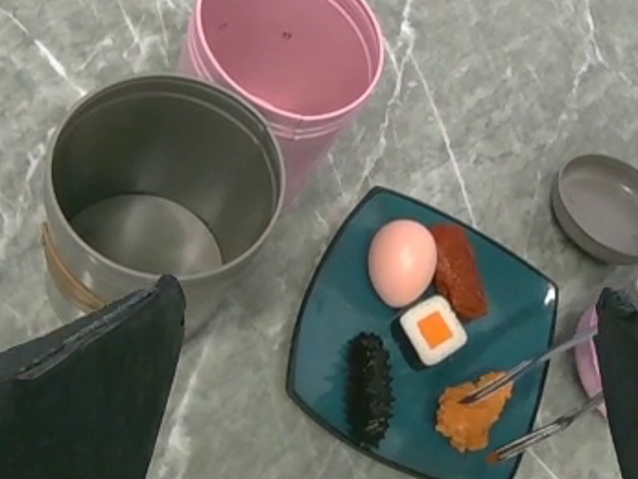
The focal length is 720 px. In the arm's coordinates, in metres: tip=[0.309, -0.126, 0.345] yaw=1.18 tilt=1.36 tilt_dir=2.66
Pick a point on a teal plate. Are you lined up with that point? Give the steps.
Teal plate: at (342, 308)
Spot straight below the gripper: (174, 474)
Error right in the picture ~ 0.091 m
Error up in the picture ~ 0.111 m
Picture right, in the arm's axes = (cos(yaw), sin(yaw)) = (cos(1.18), sin(1.18)) = (0.381, 0.925)
Picture up, in the arm's axes = (-sin(yaw), cos(yaw)) = (-0.925, 0.381)
Move = error right * picture right + error up * picture up = 0.091 * (0.381, 0.925) + 0.111 * (-0.925, 0.381) = (-0.068, 0.126) m
New position = tip + move = (0.309, -0.126) + (-0.068, 0.126) = (0.241, 0.000) m
Length of the move = sqrt((-0.068)**2 + 0.126**2) = 0.143 m
Lined up (within 0.02 m)? 0.143 >= 0.02, so no
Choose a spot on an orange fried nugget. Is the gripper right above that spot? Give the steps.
Orange fried nugget: at (465, 424)
Spot straight below the gripper: (174, 474)
Error right in the picture ~ 0.175 m
Error up in the picture ~ 0.039 m
Picture right, in the arm's axes = (cos(yaw), sin(yaw)) = (cos(1.18), sin(1.18)) = (0.381, 0.925)
Picture up, in the arm's axes = (-sin(yaw), cos(yaw)) = (-0.925, 0.381)
Move = error right * picture right + error up * picture up = 0.175 * (0.381, 0.925) + 0.039 * (-0.925, 0.381) = (0.031, 0.177) m
New position = tip + move = (0.309, -0.126) + (0.031, 0.177) = (0.340, 0.051) m
Length of the move = sqrt(0.031**2 + 0.177**2) = 0.180 m
Lined up (within 0.02 m)? 0.180 >= 0.02, so no
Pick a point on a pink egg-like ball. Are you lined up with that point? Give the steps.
Pink egg-like ball: at (404, 244)
Spot straight below the gripper: (174, 474)
Error right in the picture ~ 0.120 m
Error up in the picture ~ 0.151 m
Picture right, in the arm's axes = (cos(yaw), sin(yaw)) = (cos(1.18), sin(1.18)) = (0.381, 0.925)
Picture up, in the arm's axes = (-sin(yaw), cos(yaw)) = (-0.925, 0.381)
Move = error right * picture right + error up * picture up = 0.120 * (0.381, 0.925) + 0.151 * (-0.925, 0.381) = (-0.094, 0.169) m
New position = tip + move = (0.309, -0.126) + (-0.094, 0.169) = (0.215, 0.043) m
Length of the move = sqrt((-0.094)**2 + 0.169**2) = 0.193 m
Lined up (within 0.02 m)? 0.193 >= 0.02, so no
